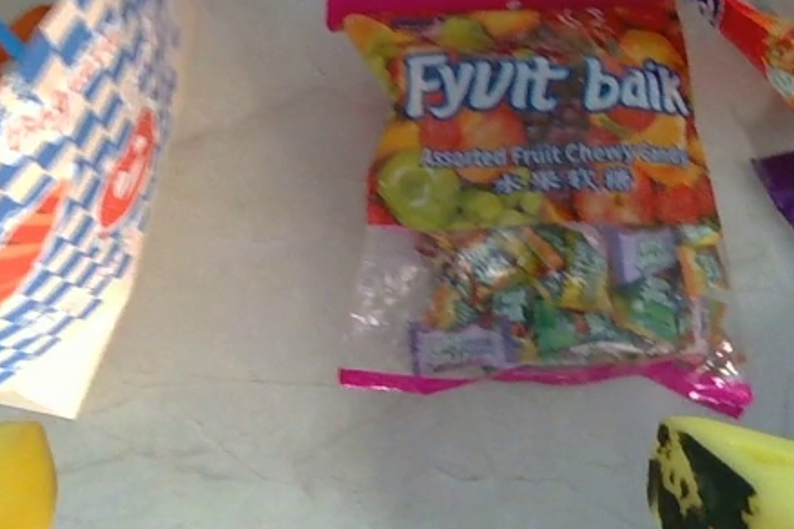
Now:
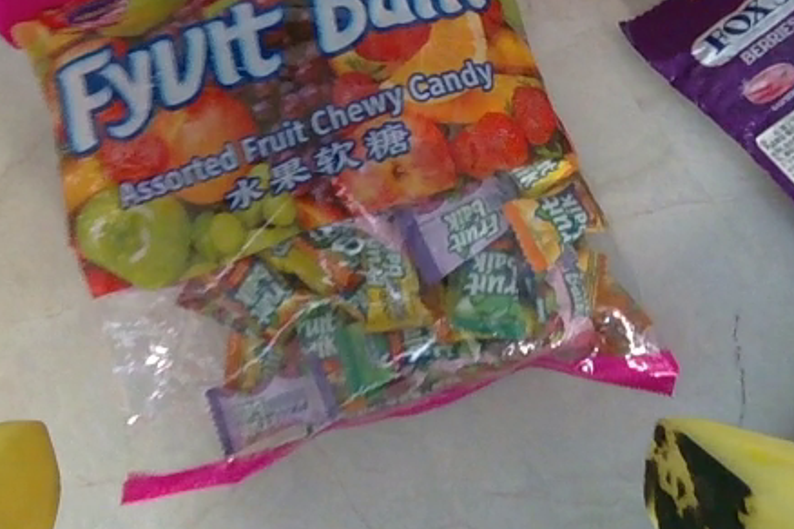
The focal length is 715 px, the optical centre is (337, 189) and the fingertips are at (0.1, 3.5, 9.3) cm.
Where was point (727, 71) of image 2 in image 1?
out of view
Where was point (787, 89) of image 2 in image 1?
out of view
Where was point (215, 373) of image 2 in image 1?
[418, 311]
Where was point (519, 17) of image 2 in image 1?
[696, 131]
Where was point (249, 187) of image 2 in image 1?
[511, 180]
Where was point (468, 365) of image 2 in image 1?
[621, 351]
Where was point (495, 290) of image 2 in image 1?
[660, 302]
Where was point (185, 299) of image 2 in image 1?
[421, 249]
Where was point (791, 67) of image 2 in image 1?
out of view
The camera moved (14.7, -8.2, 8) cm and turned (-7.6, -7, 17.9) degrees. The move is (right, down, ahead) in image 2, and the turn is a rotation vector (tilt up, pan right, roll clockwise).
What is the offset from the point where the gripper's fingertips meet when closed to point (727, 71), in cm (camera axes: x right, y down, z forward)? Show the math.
In image 1: out of view, so can't triangulate
Depth ~ 26.6 cm
Right of the camera ~ 14.7 cm
Down from the camera ~ -4.4 cm
From the fingertips = (right, down, depth) - fingertips = (14.7, -4.4, 26.6) - (0.1, 3.5, 9.3) = (14.6, -7.9, 17.3) cm
Between the fingers? no
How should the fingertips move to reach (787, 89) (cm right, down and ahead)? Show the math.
In image 1: out of view, so can't triangulate
Depth ~ 25.6 cm
Right of the camera ~ 16.3 cm
Down from the camera ~ -3.6 cm
From the fingertips = (right, down, depth) - fingertips = (16.3, -3.6, 25.6) - (0.1, 3.5, 9.3) = (16.2, -7.1, 16.3) cm
Between the fingers? no
